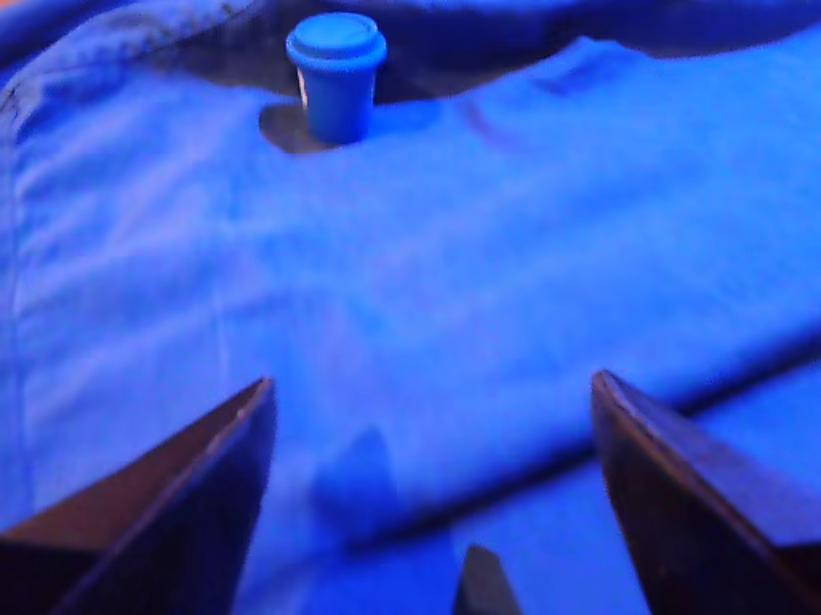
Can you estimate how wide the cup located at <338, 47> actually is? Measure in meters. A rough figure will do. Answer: about 0.03 meters
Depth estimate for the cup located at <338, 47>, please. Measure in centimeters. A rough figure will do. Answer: about 25 centimeters
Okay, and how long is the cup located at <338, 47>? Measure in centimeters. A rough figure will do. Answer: about 5 centimeters
